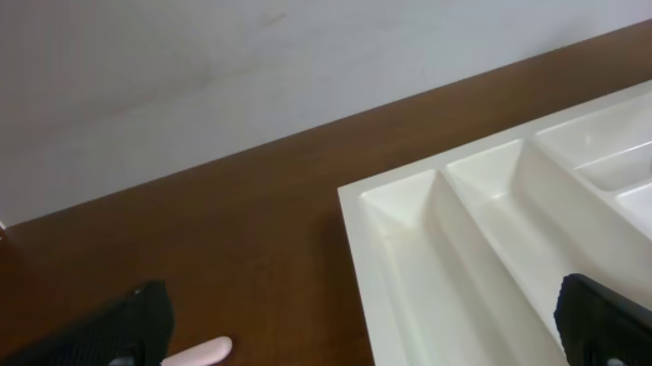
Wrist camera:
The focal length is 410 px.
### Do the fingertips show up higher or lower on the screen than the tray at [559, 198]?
lower

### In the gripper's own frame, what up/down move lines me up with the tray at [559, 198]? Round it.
down 10 cm

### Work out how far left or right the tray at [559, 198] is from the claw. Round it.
right 15 cm

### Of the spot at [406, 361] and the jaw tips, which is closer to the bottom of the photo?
the spot at [406, 361]

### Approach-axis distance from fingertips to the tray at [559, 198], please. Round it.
around 20 cm

